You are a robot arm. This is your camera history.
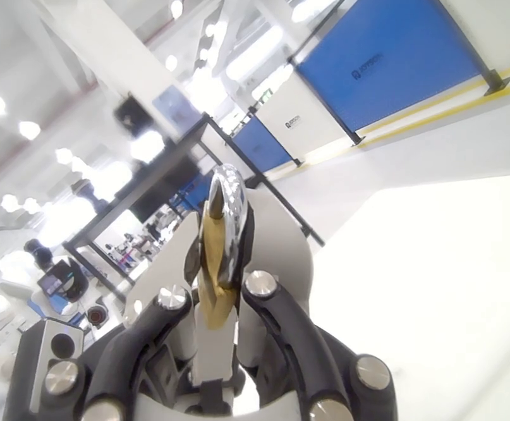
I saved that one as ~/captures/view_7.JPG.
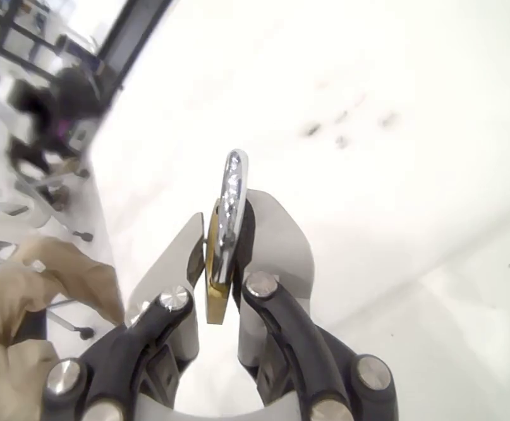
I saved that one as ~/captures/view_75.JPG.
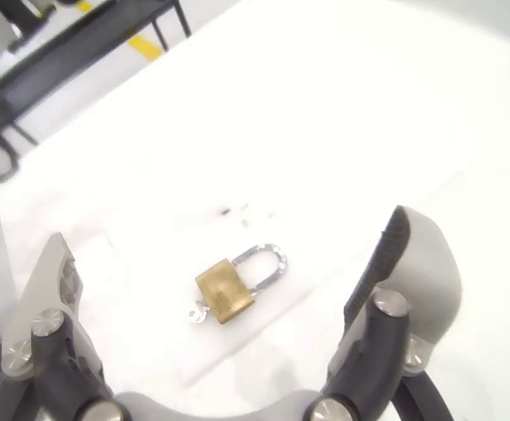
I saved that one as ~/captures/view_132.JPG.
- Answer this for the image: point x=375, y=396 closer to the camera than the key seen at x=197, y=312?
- yep
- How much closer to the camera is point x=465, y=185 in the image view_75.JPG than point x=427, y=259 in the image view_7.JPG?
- 0.29 metres
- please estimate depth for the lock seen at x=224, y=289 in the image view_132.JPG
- 0.24 metres
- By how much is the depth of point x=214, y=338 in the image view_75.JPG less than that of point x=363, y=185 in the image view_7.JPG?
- 2.29 metres
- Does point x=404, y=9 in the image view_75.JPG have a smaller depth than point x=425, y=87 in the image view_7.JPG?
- yep
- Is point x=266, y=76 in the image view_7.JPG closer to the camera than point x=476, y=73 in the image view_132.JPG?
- nope
